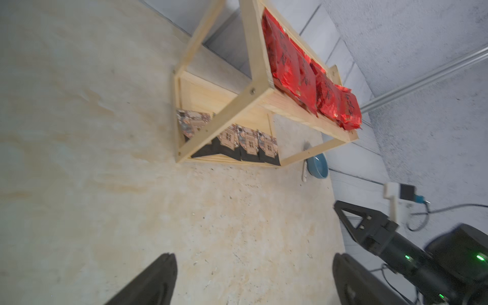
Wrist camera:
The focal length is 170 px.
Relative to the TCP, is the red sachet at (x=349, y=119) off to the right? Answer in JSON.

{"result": true}

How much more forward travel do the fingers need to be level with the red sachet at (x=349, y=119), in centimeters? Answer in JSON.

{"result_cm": 25.8}

